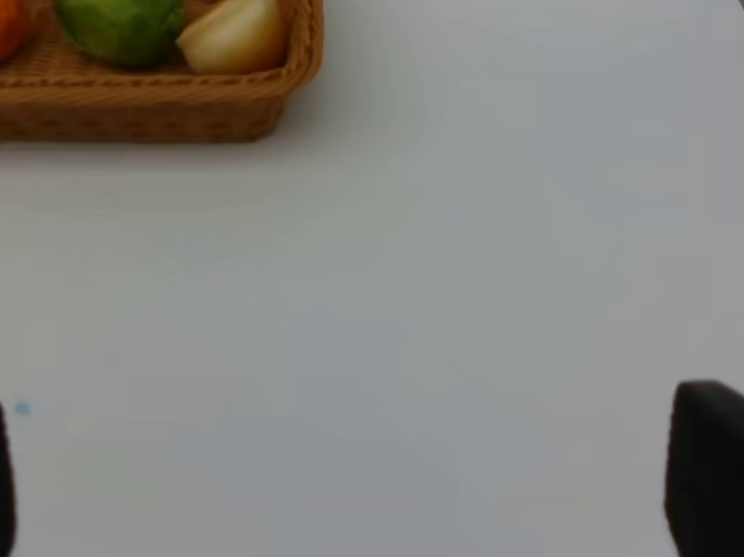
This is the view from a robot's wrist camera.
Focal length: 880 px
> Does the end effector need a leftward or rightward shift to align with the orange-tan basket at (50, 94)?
Left
